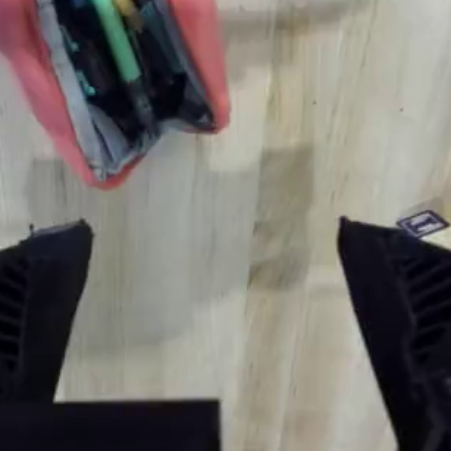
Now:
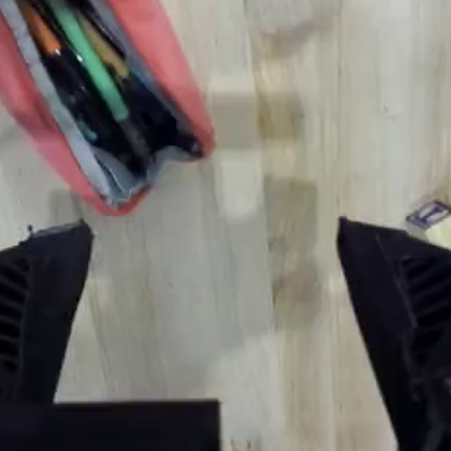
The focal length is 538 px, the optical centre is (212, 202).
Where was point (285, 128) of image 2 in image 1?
[295, 112]
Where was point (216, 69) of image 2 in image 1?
[236, 37]
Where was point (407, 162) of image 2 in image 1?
[410, 167]
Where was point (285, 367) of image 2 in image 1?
[247, 350]
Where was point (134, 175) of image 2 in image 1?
[129, 143]
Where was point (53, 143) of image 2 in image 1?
[48, 98]
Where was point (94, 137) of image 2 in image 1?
[92, 92]
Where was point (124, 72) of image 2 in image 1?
[139, 26]
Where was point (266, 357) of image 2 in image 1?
[230, 338]
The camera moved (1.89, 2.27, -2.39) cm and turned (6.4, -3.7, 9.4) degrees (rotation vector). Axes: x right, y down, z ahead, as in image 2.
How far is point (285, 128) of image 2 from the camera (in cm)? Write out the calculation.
Match in image 1: (295, 112)
Lens distortion: small
Without the rotation = (295, 112) rotated by (-6.4, 3.7, -9.4) degrees = (318, 157)
Parallax in x = 318 - 285 = 33 px
Pixels from centre = 318 - 212 = 106 px
Depth = (focal length * move right - pixels from centre * move ahead) / parallax = (538 * 1.89 - 106 * (-2.39)) / 33 = (1016.82 - (-253.34)) / 33 = 1270.16 / 33 = 38.5 cm
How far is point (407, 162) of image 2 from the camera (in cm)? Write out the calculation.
Match in image 1: (410, 167)
Lens distortion: small
Without the rotation = (410, 167) rotated by (-6.4, 3.7, -9.4) degrees = (446, 191)
Parallax in x = 446 - 407 = 39 px
Pixels from centre = 446 - 212 = 234 px
Depth = (focal length * move right - pixels from centre * move ahead) / parallax = (538 * 1.89 - 234 * (-2.39)) / 39 = (1016.82 - (-559.26)) / 39 = 1576.08 / 39 = 40.4 cm
